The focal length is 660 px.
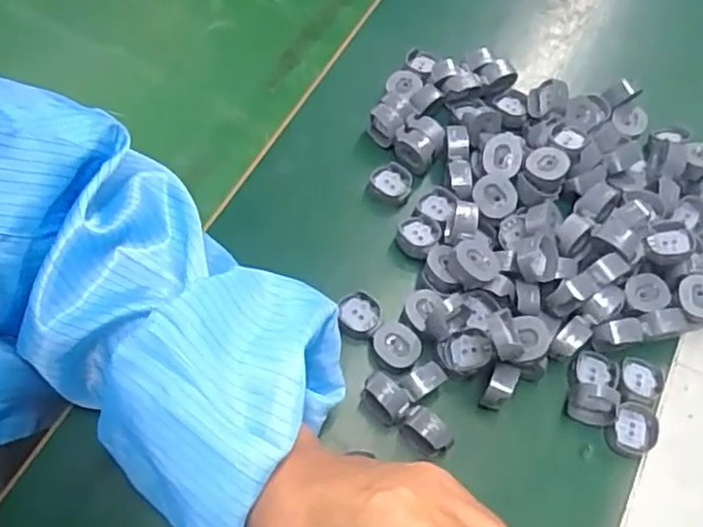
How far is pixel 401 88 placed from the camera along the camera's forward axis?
1.553ft

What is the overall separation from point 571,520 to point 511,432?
5.5 cm

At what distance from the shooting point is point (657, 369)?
1.323ft

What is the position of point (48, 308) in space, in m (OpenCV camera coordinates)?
(-0.150, 0.022, 0.318)

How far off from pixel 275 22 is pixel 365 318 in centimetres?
123.6

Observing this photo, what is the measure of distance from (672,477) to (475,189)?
0.20m

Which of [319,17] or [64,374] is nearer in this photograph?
[64,374]

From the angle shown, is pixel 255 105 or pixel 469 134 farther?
pixel 255 105

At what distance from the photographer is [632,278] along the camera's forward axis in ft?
1.38

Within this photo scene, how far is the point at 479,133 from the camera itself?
460 mm

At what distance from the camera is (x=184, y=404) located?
0.28 m

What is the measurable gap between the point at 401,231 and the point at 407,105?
97mm

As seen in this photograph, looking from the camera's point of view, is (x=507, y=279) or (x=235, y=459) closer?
(x=235, y=459)

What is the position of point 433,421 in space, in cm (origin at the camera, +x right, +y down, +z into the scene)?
(4.4, 8.6, 36.1)

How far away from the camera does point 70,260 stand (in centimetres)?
32.3

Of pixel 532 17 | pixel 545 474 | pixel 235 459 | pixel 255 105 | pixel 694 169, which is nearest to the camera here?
pixel 235 459

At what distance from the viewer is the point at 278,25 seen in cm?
149.7

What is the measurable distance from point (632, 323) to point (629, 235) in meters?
0.05

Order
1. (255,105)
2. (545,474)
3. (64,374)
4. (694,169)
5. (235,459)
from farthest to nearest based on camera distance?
(255,105)
(694,169)
(545,474)
(64,374)
(235,459)

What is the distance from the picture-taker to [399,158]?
1.478ft

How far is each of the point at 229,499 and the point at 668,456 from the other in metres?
0.26

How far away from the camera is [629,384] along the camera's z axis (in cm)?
39.1

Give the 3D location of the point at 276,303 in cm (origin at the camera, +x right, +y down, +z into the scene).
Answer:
(-3.7, 2.0, 32.1)
